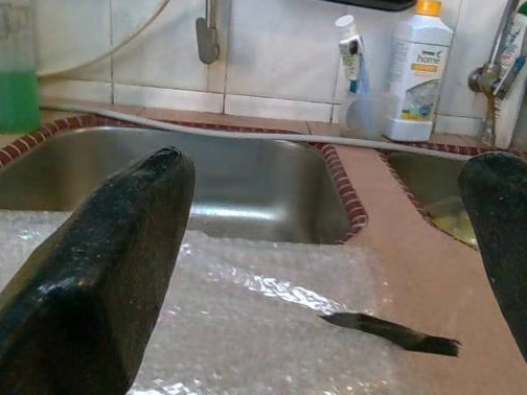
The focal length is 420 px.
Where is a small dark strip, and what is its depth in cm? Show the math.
Location: (390, 331)
Edges: (326, 314), (458, 353)
Apparent span = sqrt((458 - 326)^2 + (353 - 314)^2) = 138 px
True span ≈ 8.9 cm
Distance = focal length * true span / apparent span = 420 * 8.9 / 138 = 27.1 cm
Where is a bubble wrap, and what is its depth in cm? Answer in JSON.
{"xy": [197, 310], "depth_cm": 25.4}
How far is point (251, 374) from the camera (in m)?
0.220
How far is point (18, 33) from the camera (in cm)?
50.5
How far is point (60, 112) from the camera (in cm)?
64.3
